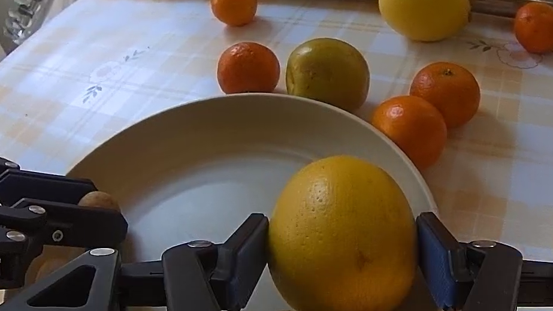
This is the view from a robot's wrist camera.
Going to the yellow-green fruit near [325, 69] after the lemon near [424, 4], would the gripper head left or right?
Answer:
left
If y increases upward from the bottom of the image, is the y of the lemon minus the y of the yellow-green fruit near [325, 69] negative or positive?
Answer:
positive
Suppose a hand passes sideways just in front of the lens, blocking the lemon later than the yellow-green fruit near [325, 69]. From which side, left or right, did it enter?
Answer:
left
